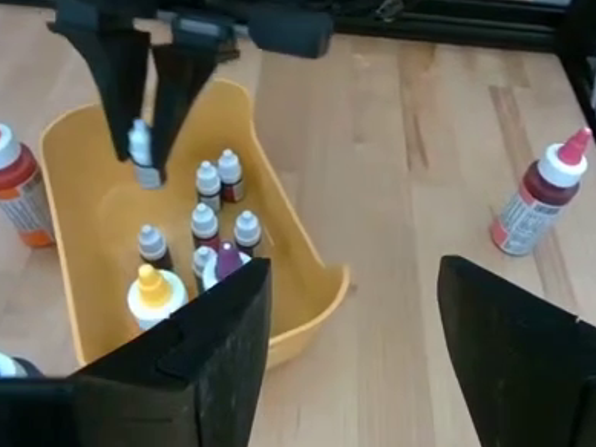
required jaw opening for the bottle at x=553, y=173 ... 3.2 cm
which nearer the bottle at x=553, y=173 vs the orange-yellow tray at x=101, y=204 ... The bottle
